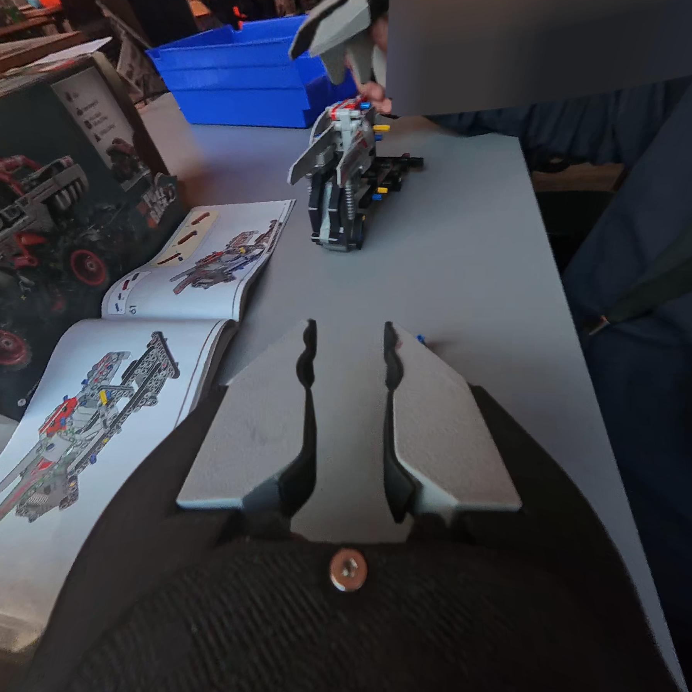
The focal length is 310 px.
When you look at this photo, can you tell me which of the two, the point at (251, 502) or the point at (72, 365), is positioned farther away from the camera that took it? point at (72, 365)
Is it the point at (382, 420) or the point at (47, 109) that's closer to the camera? point at (382, 420)
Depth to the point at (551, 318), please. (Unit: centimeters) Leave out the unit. 21.3
